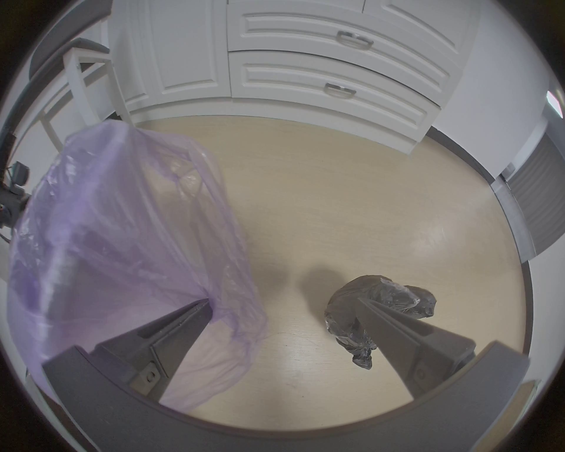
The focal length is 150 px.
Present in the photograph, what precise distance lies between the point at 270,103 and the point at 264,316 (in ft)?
2.211

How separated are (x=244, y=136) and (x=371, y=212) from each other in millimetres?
462

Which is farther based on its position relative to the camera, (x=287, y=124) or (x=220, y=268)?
(x=287, y=124)

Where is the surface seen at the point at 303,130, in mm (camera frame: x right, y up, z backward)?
(82, 361, -513)

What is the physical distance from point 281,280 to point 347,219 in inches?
7.77

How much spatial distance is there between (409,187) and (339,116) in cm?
36.6

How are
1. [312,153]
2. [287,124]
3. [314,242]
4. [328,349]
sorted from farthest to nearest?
1. [287,124]
2. [312,153]
3. [314,242]
4. [328,349]

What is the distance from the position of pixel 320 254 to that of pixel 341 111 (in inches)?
20.79

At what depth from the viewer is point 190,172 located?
0.354 m

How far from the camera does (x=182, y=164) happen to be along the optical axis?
0.363 m

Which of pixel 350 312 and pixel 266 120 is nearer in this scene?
pixel 350 312

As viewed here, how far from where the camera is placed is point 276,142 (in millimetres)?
455

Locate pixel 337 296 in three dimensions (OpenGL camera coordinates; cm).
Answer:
(6.3, -8.0, -15.9)

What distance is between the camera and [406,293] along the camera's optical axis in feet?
0.333

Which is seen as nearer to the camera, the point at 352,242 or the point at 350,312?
the point at 350,312

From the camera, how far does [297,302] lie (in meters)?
0.240

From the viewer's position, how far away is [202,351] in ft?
0.606

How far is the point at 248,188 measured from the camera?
13.77 inches

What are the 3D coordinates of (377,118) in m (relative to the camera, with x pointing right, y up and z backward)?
(0.358, 0.404, -0.440)

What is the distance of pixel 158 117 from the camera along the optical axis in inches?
21.41

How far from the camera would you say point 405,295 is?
0.329 ft

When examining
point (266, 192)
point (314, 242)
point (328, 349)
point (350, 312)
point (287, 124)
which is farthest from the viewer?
point (287, 124)

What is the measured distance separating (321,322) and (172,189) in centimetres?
42.2
